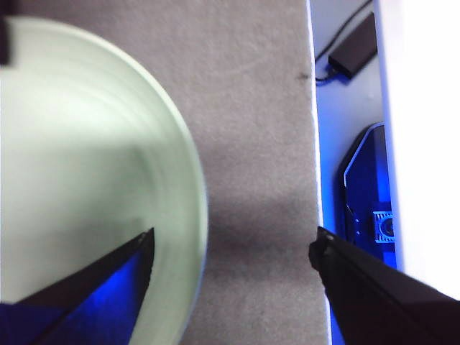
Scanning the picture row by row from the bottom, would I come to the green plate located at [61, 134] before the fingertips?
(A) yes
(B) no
(B) no
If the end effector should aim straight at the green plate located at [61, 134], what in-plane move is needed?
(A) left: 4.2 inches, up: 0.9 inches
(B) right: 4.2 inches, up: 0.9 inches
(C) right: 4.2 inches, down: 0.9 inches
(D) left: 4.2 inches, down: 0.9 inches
(A) left: 4.2 inches, up: 0.9 inches
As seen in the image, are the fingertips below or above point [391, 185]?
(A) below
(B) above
(A) below
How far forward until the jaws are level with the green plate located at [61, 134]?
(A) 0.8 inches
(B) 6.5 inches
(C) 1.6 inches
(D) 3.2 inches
(D) 3.2 inches
